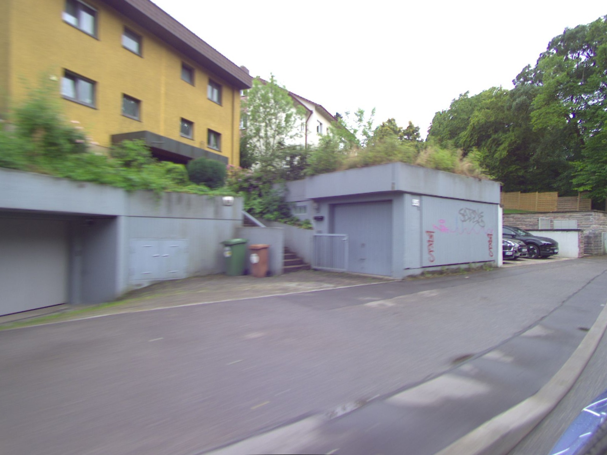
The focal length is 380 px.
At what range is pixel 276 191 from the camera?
1339cm

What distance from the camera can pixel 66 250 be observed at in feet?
32.4

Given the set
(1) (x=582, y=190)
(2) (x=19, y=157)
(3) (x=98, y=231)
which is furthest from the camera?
(1) (x=582, y=190)

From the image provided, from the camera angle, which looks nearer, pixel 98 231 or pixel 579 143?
pixel 98 231

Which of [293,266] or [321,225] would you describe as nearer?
[293,266]

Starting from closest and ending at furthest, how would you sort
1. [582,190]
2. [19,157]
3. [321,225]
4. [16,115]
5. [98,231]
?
[19,157], [16,115], [98,231], [321,225], [582,190]

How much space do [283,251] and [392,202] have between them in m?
4.01

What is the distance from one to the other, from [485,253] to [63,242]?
509 inches

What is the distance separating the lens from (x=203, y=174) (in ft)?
39.0

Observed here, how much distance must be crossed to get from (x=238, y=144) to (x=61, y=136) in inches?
551

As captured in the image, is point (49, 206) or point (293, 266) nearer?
point (49, 206)

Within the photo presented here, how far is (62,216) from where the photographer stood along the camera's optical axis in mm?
9458

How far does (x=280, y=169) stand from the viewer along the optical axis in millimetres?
14812

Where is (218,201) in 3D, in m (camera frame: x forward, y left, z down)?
(11.74, 2.67, -0.80)

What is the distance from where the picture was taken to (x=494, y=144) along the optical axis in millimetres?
37399

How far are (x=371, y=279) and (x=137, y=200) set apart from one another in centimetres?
667

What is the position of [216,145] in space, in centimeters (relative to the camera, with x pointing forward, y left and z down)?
(2098, 492, -445)

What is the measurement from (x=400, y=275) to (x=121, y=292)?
24.5ft

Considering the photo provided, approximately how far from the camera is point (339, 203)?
12450 mm

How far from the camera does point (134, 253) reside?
10.2m

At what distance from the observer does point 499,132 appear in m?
37.2

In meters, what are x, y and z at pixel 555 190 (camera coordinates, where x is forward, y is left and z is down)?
(33.74, -22.14, -3.13)

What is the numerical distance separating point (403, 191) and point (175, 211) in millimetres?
6506
